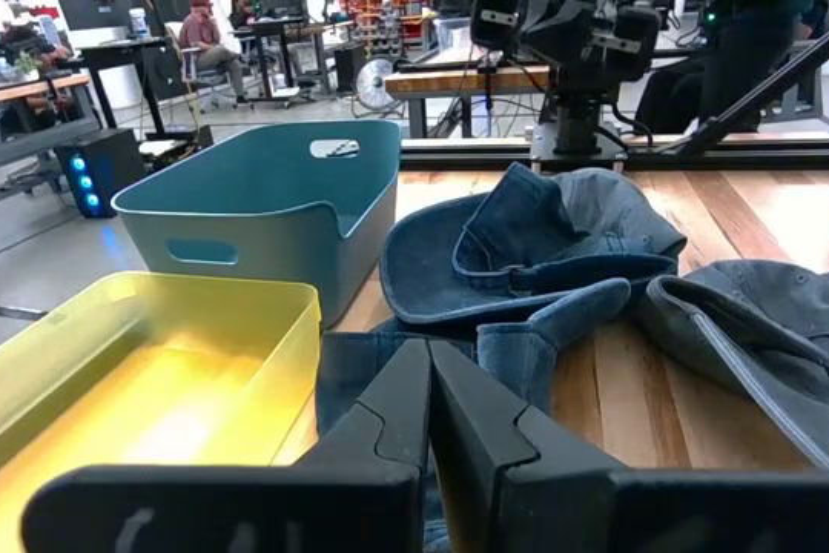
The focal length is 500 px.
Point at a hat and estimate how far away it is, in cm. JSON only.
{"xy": [488, 254], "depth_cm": 43.5}
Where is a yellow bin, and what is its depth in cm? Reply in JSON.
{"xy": [158, 375], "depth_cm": 38.8}
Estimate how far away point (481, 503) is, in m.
0.067
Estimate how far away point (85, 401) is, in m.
0.365
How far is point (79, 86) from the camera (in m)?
3.543
